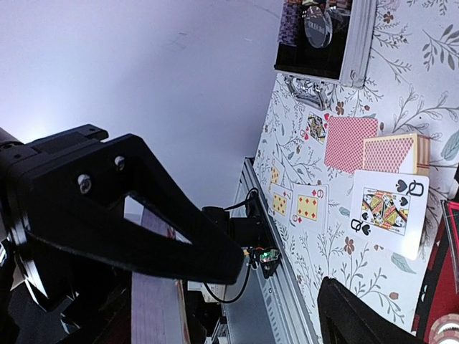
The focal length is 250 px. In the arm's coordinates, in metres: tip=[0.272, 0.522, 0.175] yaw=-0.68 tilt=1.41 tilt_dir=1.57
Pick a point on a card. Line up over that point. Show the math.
Card: at (389, 201)
Going straight down, the gripper lands at: (234, 295)
Offset right in the image ≈ -0.028 m (measured parallel to the ground, though from here the point appears right of the landing spot)
Offset up in the image ≈ 0.056 m
Image right, in the arm's axes = (cos(yaw), sin(yaw)) = (cos(-0.68), sin(-0.68)) = (0.778, -0.629)
Image up, in the arm's axes = (-sin(yaw), cos(yaw)) = (0.629, 0.778)
Move = offset right × image right + offset up × image up = -0.028 × (0.778, -0.629) + 0.056 × (0.629, 0.778) = (0.013, 0.061) m
Target = tip + move = (0.272, 0.522) + (0.013, 0.061) = (0.285, 0.583) m
Distance to move = √(0.013² + 0.061²) = 0.062 m
Lined up before moving (within 0.02 m)? 0.062 ≥ 0.02, so no
